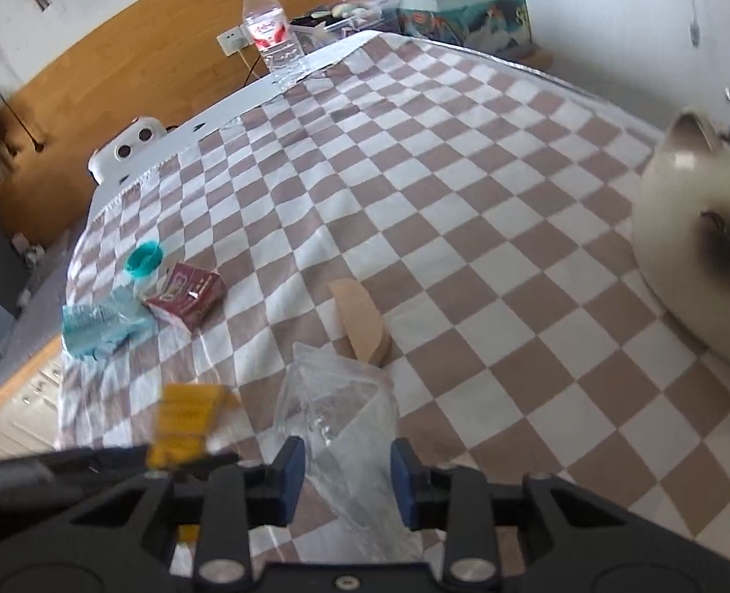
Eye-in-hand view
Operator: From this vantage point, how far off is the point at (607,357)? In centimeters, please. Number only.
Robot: 22.8
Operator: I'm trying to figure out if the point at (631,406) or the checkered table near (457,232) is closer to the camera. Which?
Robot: point at (631,406)
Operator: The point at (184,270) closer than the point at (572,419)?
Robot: no
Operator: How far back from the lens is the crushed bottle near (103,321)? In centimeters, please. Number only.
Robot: 34.8
